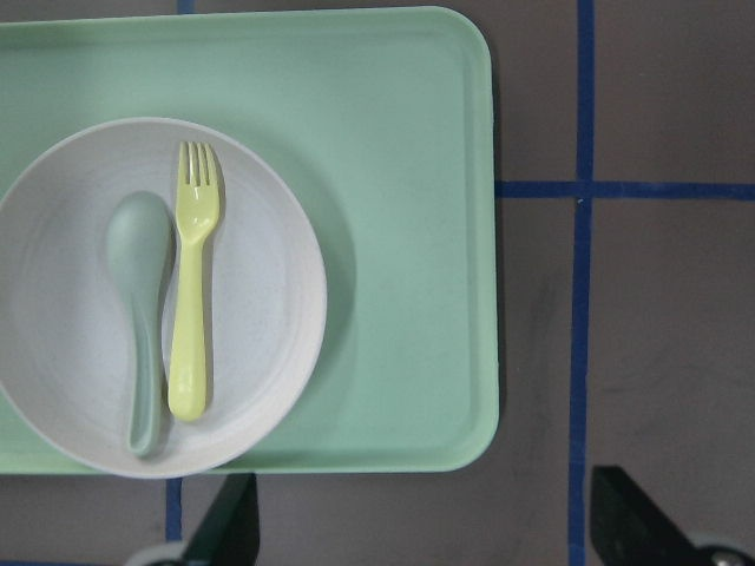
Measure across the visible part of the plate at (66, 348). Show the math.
Actual size ≈ 20.3 cm
Opposite edges: (163, 118), (163, 476)
Size in pixels = 476 - 118 = 358 px
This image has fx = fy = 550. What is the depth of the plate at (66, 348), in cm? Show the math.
Depth = focal length × actual size / size in pixels = 550 × 20.3 / 358 = 31.2 cm
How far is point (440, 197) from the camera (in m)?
0.33
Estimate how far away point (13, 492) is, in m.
0.34
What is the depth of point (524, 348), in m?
0.33
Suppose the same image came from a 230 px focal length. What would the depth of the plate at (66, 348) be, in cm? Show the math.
Depth = focal length × actual size / size in pixels = 230 × 20.3 / 358 = 13.0 cm
